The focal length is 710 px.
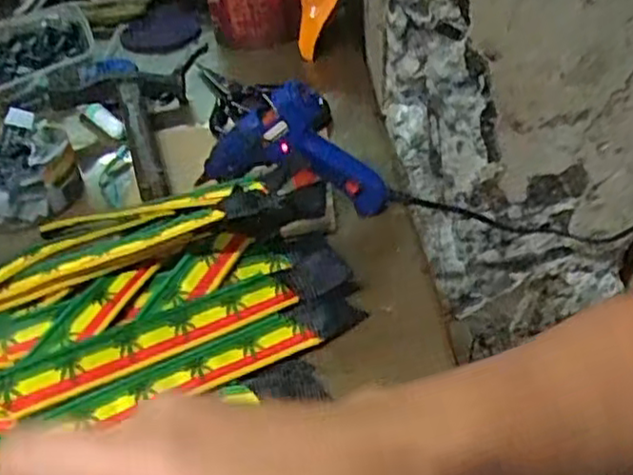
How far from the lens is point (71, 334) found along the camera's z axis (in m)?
0.387

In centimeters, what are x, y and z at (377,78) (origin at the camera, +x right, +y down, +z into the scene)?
(5.0, -13.1, 59.0)

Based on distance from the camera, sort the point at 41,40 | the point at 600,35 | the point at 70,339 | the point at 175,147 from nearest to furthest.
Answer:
1. the point at 70,339
2. the point at 600,35
3. the point at 175,147
4. the point at 41,40

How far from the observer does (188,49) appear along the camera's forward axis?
777 mm

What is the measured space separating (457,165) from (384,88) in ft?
0.295

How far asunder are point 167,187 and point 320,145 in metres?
0.130

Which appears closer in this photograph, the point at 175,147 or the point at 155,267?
the point at 155,267

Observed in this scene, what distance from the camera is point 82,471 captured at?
19.3cm

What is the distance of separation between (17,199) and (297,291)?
0.259 metres

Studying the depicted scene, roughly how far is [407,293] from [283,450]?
245 millimetres

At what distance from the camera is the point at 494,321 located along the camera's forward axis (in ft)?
2.156

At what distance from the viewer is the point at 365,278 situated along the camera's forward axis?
0.447m

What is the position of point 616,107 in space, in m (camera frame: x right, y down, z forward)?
(0.219, -0.095, 0.519)

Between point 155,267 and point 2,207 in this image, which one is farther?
point 2,207

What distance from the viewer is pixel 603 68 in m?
0.498

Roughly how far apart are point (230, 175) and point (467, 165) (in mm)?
187

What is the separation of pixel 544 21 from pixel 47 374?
1.234 ft

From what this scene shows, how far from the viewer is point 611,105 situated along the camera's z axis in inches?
20.41

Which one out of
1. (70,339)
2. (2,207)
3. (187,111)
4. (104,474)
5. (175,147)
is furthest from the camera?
(187,111)

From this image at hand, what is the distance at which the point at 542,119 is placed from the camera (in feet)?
1.713

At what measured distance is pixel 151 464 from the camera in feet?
0.638

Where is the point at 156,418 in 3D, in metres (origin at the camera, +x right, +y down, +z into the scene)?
(-0.046, 0.052, 0.206)

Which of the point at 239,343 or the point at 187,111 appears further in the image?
the point at 187,111
